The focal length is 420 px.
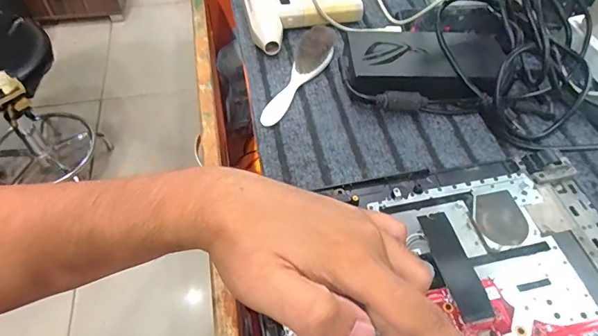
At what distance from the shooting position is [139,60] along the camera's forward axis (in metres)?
1.741

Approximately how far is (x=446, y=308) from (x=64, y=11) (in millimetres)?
2016

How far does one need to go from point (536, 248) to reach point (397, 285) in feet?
0.621

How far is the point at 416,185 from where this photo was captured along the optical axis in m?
0.357

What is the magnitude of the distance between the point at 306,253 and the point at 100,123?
1.494 m

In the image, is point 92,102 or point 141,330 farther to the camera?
point 92,102

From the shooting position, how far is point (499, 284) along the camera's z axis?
302 mm

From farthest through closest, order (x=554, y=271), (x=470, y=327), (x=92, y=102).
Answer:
(x=92, y=102) > (x=554, y=271) > (x=470, y=327)

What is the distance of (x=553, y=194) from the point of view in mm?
353

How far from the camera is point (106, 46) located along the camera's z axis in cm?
177.0

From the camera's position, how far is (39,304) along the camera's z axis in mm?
1033

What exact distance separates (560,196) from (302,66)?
0.273 meters

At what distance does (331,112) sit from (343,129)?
2.7cm

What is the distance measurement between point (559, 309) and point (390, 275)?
0.181 meters

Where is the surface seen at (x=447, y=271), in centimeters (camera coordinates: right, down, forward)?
(11.0, 7.7, 30.8)

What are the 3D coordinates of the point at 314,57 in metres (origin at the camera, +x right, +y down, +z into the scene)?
(0.017, -0.119, 0.449)

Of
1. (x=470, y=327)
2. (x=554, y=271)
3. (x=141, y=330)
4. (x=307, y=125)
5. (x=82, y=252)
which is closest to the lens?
(x=82, y=252)

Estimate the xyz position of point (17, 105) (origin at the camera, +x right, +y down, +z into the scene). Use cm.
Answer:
(-65.7, -14.7, 97.1)

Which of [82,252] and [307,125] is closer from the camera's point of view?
[82,252]

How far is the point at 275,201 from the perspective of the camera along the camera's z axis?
8.79 inches

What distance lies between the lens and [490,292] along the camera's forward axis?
0.297 meters

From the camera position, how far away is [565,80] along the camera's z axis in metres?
0.446

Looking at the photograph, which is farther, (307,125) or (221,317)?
(307,125)
